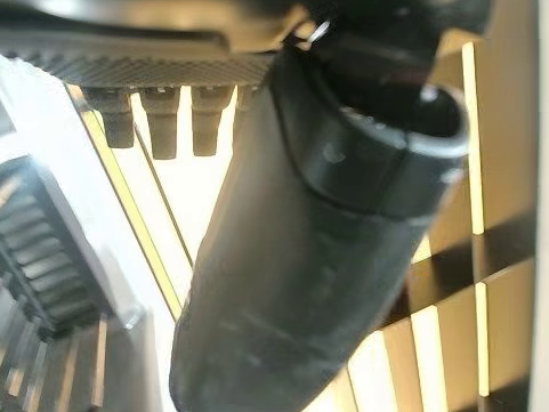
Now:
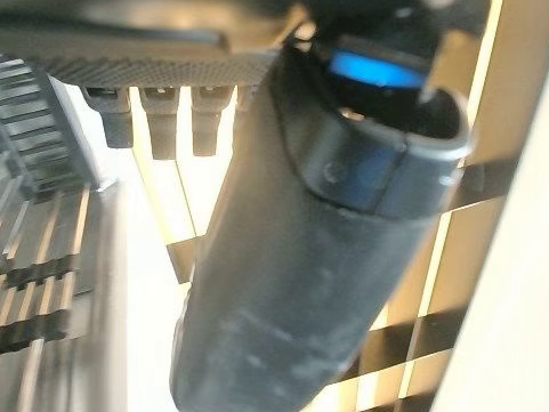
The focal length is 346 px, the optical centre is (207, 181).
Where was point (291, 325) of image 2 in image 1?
on the gripper
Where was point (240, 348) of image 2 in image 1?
on the gripper
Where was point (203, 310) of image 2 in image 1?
on the gripper
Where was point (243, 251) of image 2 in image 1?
on the gripper
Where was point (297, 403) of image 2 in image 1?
on the gripper
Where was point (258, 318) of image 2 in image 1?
on the gripper
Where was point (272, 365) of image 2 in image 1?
on the gripper
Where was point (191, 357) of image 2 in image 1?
on the gripper
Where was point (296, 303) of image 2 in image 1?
on the gripper
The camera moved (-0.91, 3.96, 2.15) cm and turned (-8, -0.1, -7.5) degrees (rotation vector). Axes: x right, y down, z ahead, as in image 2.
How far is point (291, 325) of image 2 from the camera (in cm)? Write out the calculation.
In image 1: it moves with the camera, so can't triangulate
Estimated depth ≈ 6.5 cm
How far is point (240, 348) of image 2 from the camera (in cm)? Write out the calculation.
In image 1: it moves with the camera, so can't triangulate
Estimated depth ≈ 7.1 cm
